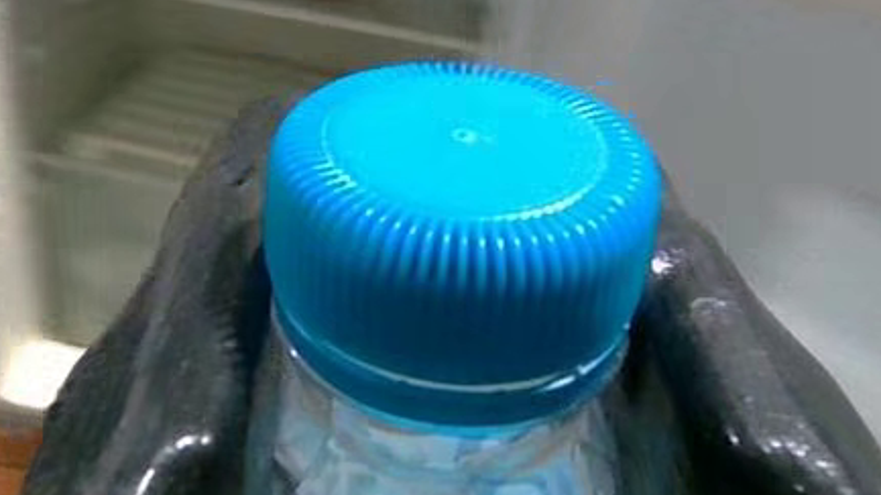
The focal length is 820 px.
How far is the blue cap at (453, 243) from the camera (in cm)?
6.4
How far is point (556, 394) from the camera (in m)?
0.062
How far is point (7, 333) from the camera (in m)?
0.792
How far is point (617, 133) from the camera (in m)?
0.069
